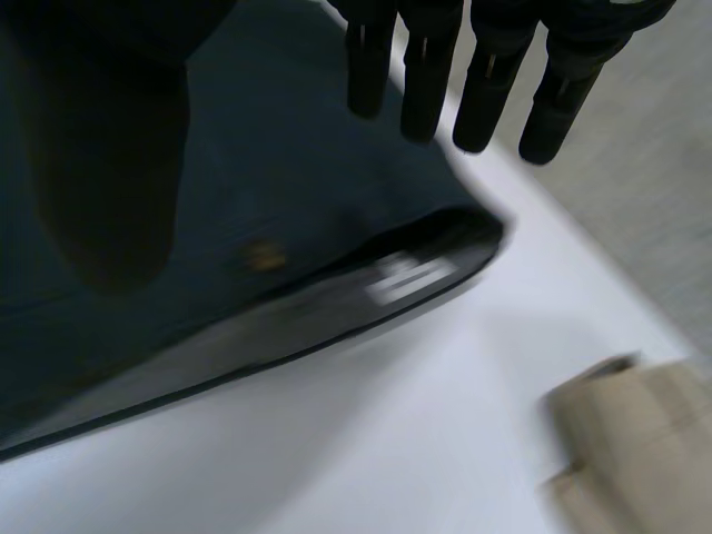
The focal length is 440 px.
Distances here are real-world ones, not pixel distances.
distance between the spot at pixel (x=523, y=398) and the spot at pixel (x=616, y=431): 6.7 centimetres
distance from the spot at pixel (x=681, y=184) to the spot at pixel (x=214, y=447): 59.1 centimetres
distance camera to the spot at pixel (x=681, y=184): 52.2 centimetres
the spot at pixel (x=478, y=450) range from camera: 26.6 centimetres
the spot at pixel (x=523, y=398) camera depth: 31.5 centimetres
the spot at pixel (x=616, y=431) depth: 25.6 centimetres
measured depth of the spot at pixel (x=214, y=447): 19.0 centimetres
